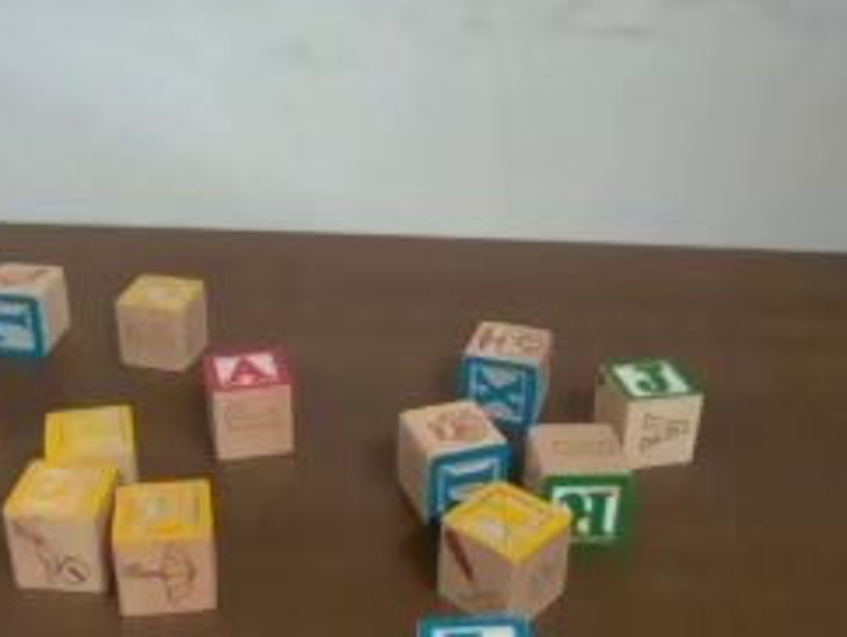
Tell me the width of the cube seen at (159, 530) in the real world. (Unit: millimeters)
30 millimeters.
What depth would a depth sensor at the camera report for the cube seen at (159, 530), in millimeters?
355 millimeters.
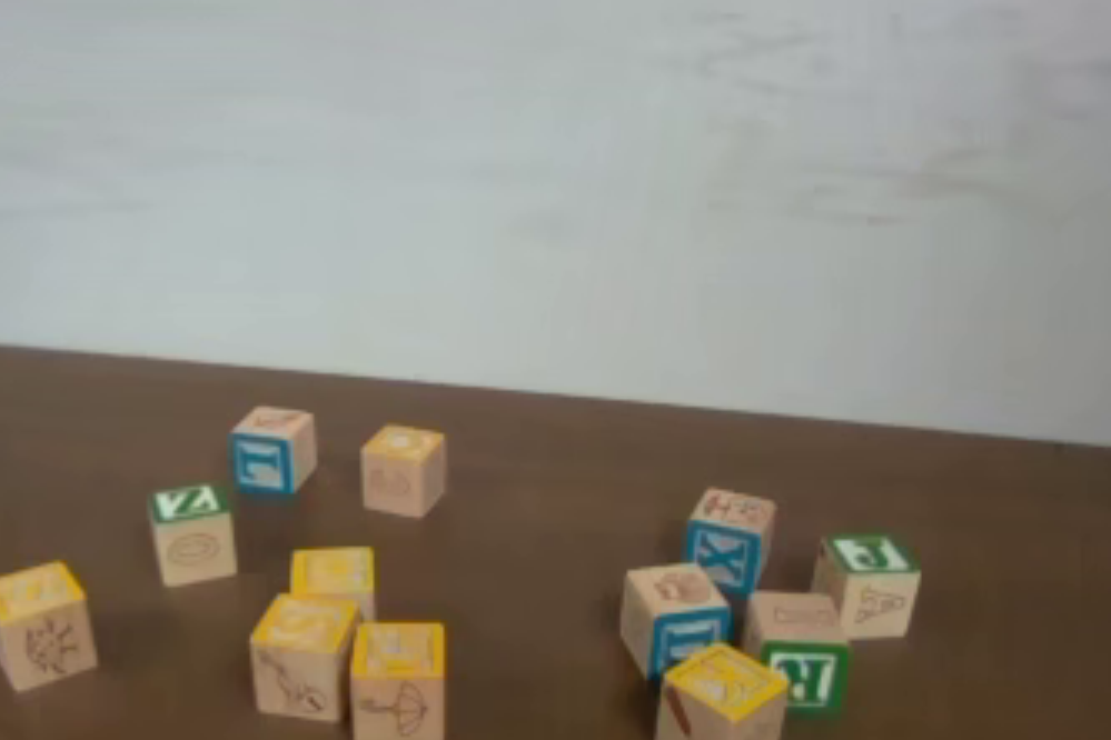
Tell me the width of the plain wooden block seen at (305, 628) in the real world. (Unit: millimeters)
33 millimeters.
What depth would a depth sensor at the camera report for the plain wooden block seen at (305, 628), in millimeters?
374 millimeters.
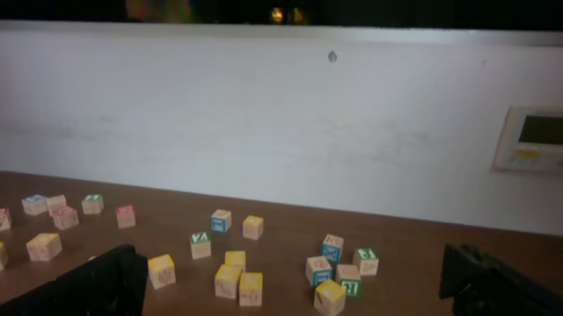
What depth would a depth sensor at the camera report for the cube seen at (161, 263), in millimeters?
415 millimeters.
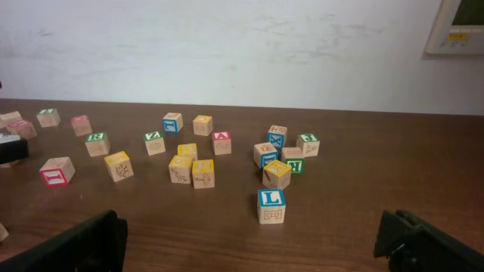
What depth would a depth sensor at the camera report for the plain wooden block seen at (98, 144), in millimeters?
433 millimeters.
